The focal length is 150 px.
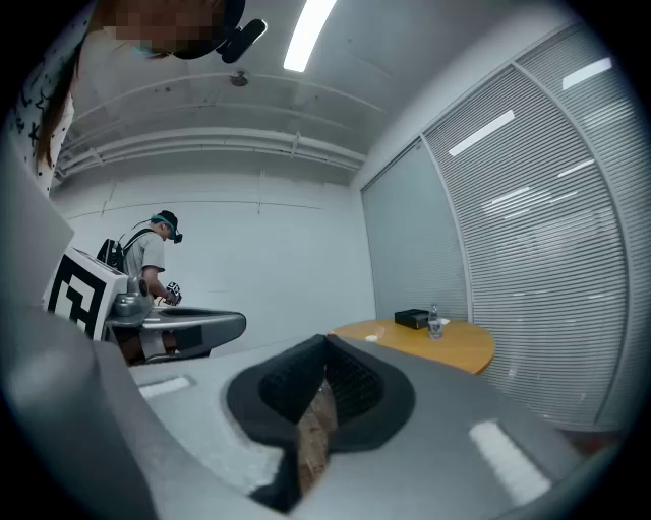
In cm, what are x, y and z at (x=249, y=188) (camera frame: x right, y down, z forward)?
(-105.8, -96.8, 186.3)

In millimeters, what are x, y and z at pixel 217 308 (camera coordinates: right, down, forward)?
(-1218, 554, 1442)

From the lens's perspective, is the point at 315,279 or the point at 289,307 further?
the point at 315,279

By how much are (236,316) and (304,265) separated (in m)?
1.77

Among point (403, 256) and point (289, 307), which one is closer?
point (403, 256)

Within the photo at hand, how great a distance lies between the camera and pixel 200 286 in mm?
1422

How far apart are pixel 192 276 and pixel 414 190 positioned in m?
2.57

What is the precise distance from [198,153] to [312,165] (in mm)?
1864

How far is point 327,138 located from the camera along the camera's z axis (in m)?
2.27

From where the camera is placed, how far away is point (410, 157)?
1.32m

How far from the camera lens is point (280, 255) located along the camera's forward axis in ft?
6.00

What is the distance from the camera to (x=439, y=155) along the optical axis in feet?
3.34

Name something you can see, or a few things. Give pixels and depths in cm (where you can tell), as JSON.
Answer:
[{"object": "person", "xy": [151, 258]}, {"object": "black box", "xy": [411, 317], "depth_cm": 93.7}, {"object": "small bottle", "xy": [434, 321], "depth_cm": 69.6}, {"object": "round wooden tabletop", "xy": [459, 351]}]

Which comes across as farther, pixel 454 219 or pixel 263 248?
pixel 263 248

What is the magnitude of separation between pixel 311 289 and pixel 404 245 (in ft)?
3.91

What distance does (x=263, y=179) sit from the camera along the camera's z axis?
6.443 feet

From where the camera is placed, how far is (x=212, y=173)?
1.70 m

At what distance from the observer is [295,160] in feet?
7.29
